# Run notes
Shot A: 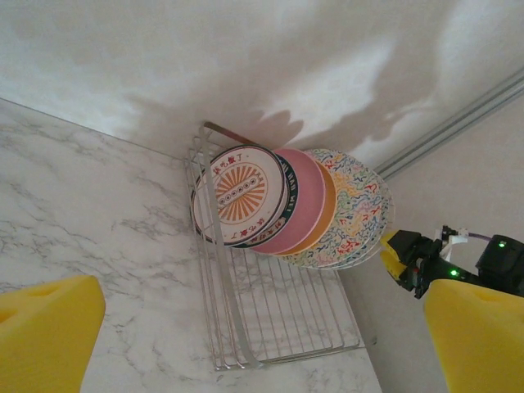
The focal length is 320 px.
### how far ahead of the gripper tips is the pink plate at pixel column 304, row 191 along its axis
Approx. 39.2 cm.

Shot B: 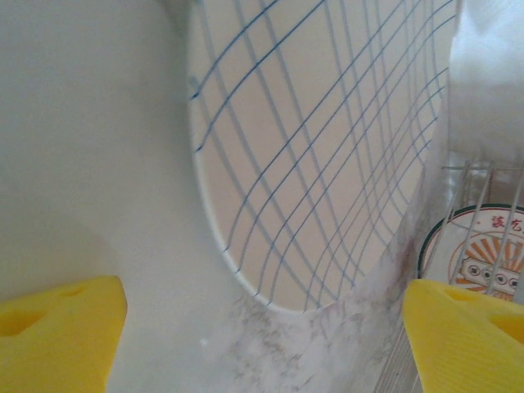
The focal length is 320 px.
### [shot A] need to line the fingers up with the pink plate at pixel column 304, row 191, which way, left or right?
Right.

